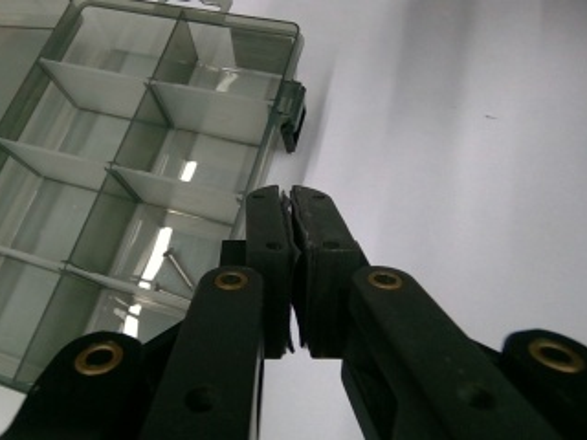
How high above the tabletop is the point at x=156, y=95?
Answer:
3.4 cm
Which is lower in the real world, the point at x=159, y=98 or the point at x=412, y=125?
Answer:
the point at x=412, y=125
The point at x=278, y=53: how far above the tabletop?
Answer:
2.2 cm
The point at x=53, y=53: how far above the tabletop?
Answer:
3.7 cm
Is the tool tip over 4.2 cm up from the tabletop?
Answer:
yes
